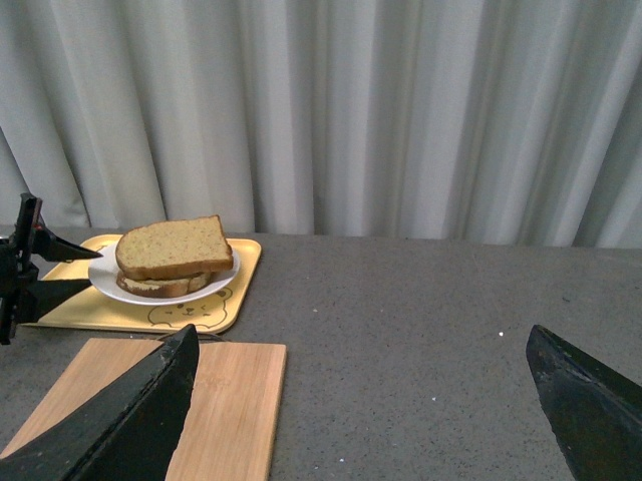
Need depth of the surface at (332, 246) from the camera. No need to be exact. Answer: In camera coordinates, the surface at (332, 246) has a depth of 70cm.
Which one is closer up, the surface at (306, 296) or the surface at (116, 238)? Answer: From the camera's viewpoint, the closer of the surface at (306, 296) and the surface at (116, 238) is the surface at (306, 296).
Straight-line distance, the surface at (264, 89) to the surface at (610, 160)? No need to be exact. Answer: A string stretched from the surface at (264, 89) to the surface at (610, 160) would measure 58cm.
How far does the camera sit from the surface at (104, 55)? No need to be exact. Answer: Looking through the camera, the surface at (104, 55) is about 57cm away.
